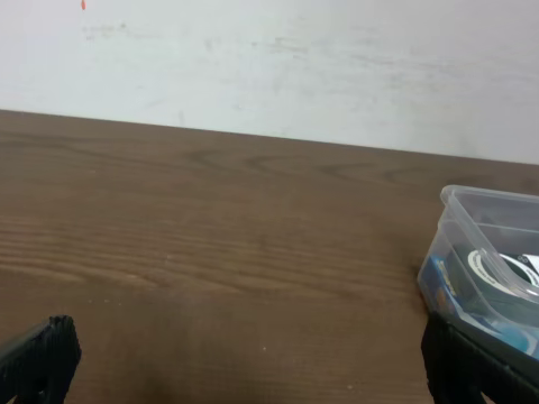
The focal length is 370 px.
What lateral correction lines the TCP up with the tub at pixel column 464, row 225? Use cm.
right 17.0

What's the approach-axis offset to the tub at pixel column 464, row 225 from the fingertips? Use cm. Leave out the unit.
17.1

